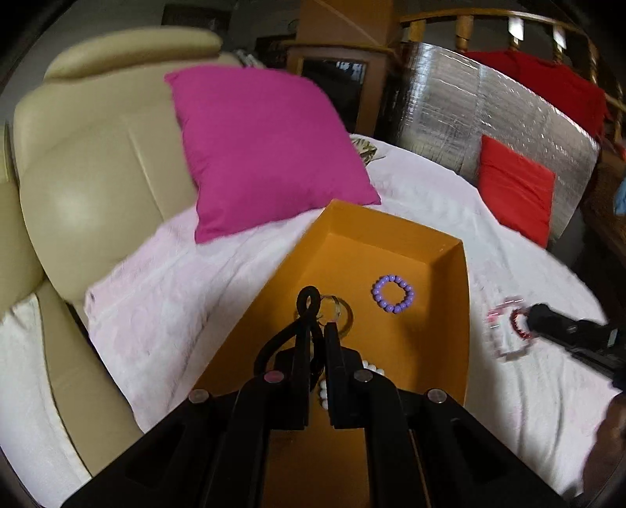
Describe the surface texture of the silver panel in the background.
Shiny, crinkled and foil-like
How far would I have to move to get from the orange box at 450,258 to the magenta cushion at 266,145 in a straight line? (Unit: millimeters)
329 millimeters
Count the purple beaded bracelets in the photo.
There is one purple beaded bracelet.
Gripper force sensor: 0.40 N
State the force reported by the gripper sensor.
0.40 N
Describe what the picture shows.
A black gripper holds a dark looped band over an open orange box with bracelets in it, on a white-covered surface beside a cream leather seat and colourful cushions.
